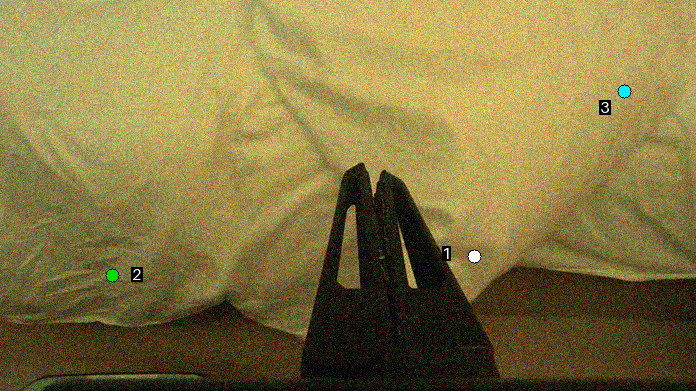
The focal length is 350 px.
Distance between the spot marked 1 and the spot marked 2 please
About 19.3 inches.
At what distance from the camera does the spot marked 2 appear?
The spot marked 2 sits about 19.5 inches away.
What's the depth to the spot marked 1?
Close to 11.9 inches.
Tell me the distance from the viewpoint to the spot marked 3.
It's about 13.2 inches away.
